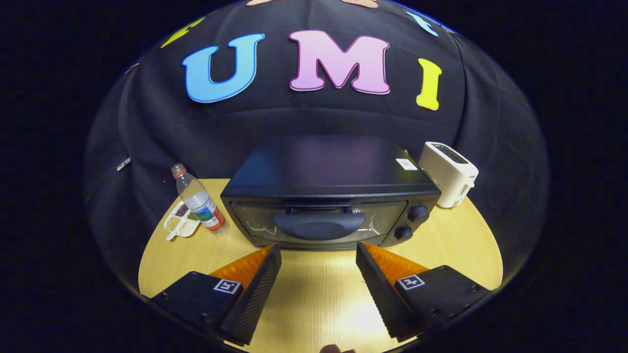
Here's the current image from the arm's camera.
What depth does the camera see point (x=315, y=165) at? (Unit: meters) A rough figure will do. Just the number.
0.25
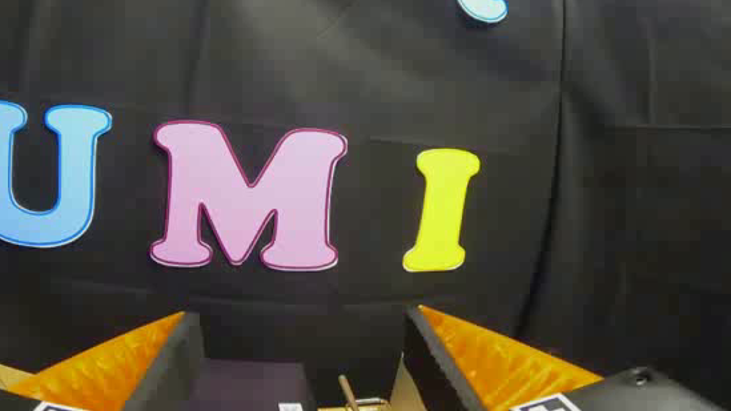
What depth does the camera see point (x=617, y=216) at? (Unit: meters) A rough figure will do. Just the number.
0.88
